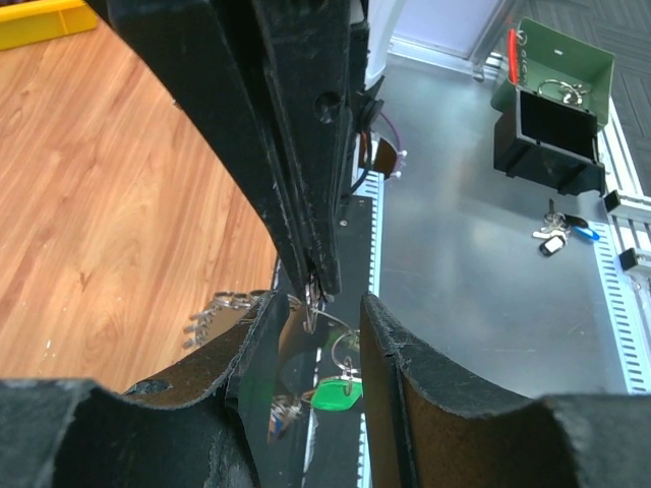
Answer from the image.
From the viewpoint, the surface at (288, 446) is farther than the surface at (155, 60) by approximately 13.5 inches.
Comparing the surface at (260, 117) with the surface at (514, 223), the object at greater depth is the surface at (514, 223).
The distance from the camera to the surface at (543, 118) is 28.3 inches.
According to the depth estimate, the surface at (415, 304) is 21.7 inches from the camera.
